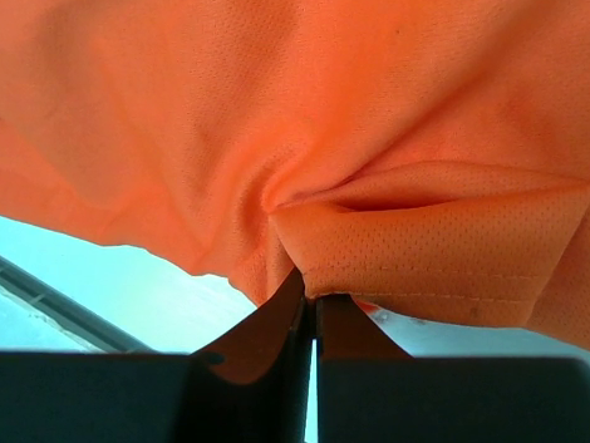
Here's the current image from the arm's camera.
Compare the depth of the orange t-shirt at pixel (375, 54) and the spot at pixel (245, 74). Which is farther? The spot at pixel (245, 74) sits farther back.
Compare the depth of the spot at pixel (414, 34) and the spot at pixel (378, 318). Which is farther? The spot at pixel (378, 318) sits farther back.
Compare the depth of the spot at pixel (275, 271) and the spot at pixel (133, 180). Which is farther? The spot at pixel (133, 180) sits farther back.
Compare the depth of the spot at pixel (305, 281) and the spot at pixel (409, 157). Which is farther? The spot at pixel (409, 157) sits farther back.
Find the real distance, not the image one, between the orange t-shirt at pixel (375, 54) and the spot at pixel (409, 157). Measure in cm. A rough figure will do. My estimate is 3 centimetres.
